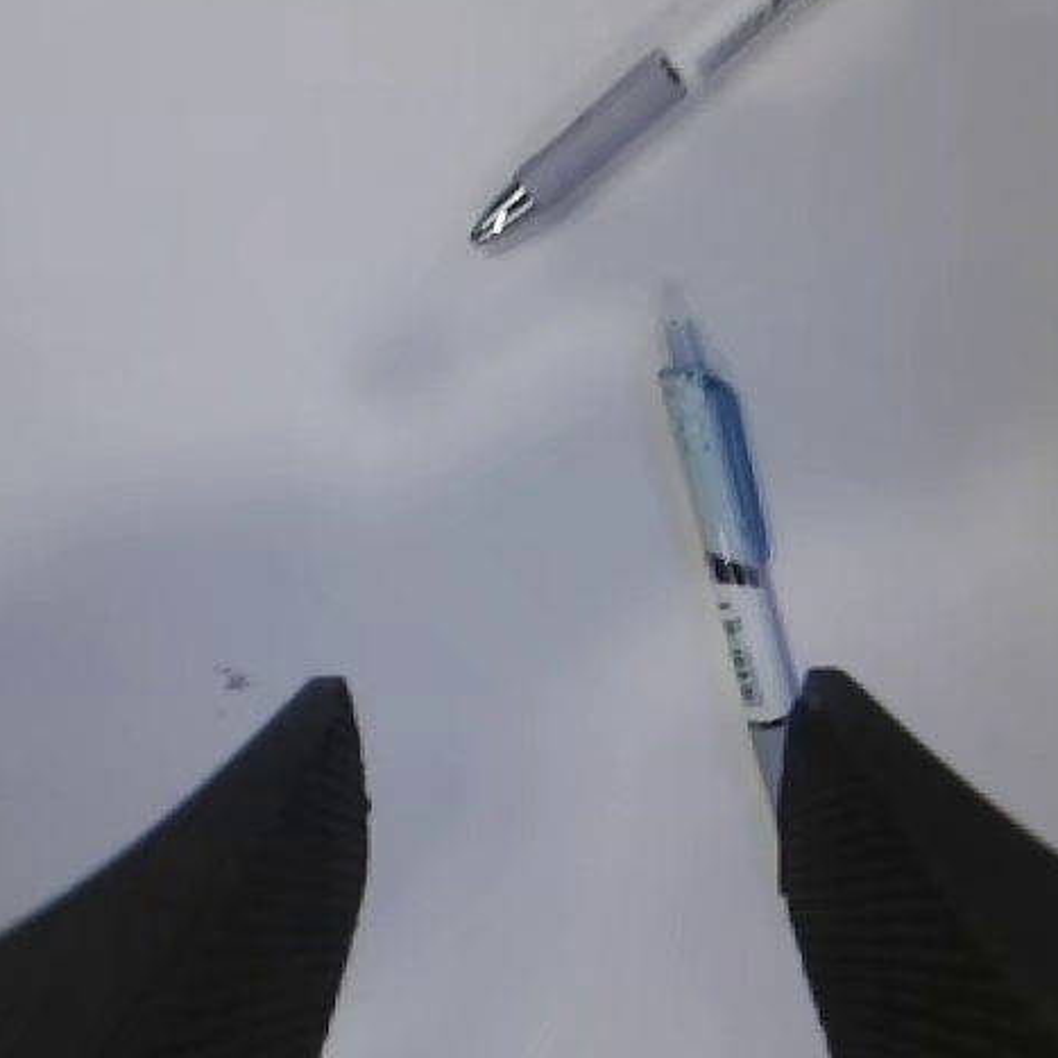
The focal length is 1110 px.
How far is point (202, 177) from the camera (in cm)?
25.2
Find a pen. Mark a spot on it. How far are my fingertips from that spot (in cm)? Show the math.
Where the fingertips would meet: pixel (569, 704), depth: about 12.1 cm
Pen: pixel (748, 5), depth: about 23.4 cm
Ahead = object depth - fingertip depth = 23.4 - 12.1 = 11.3 cm
Right of the fingertips: about 3.7 cm
Down from the fingertips: about -12.3 cm
Straight-line distance = sqrt(ahead^2 + right^2 + down^2) = sqrt(11.3^2 + 3.7^2 + (-12.3)^2) = 17.1 cm
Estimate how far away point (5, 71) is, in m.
0.250
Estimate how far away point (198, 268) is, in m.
0.255
